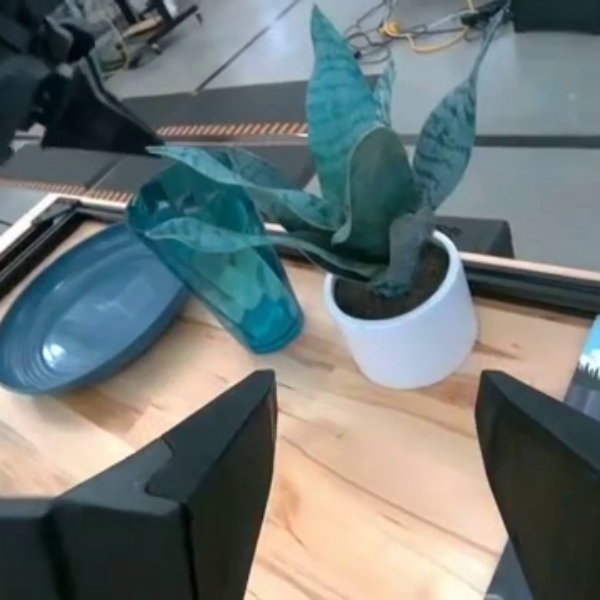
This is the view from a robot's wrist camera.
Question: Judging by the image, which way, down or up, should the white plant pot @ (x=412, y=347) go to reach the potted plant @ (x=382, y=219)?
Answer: up

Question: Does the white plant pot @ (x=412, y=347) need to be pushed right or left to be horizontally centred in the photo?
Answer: left

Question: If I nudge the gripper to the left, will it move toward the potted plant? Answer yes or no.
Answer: no

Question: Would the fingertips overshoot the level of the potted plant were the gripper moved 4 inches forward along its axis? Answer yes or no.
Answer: no

